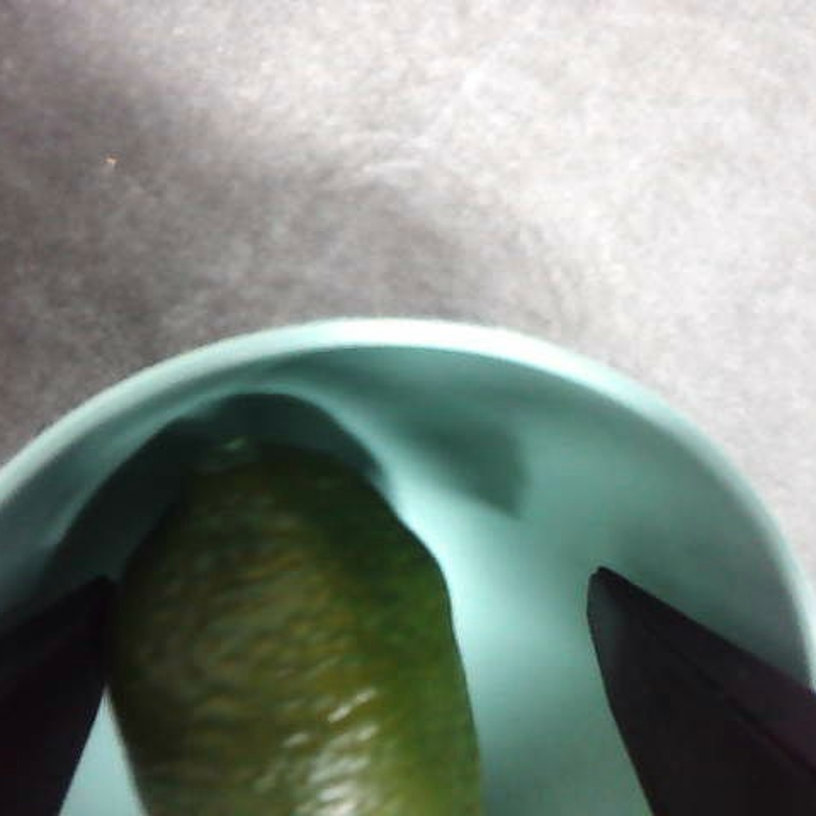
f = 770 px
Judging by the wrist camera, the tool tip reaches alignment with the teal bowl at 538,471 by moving up.
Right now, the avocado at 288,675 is 34 mm from the gripper tips.
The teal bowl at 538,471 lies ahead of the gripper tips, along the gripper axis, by 16 mm.
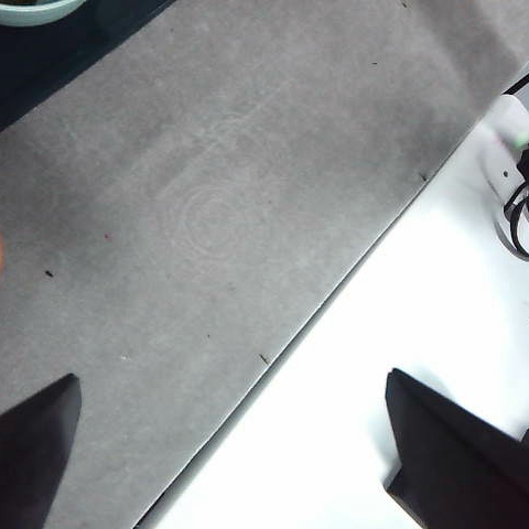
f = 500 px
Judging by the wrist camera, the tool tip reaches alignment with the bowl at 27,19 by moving up.
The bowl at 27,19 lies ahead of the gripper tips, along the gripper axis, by 244 mm.
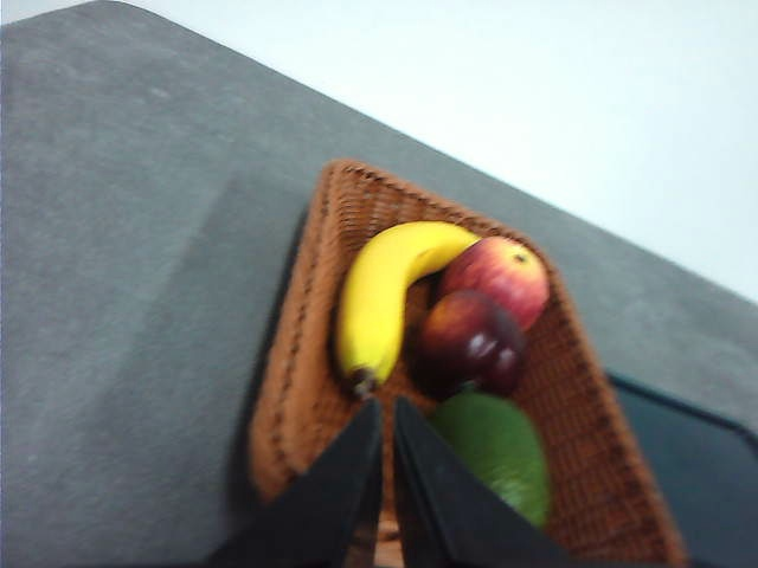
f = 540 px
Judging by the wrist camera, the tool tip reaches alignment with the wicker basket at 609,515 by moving down.
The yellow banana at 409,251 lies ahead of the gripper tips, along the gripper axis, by 247 mm.
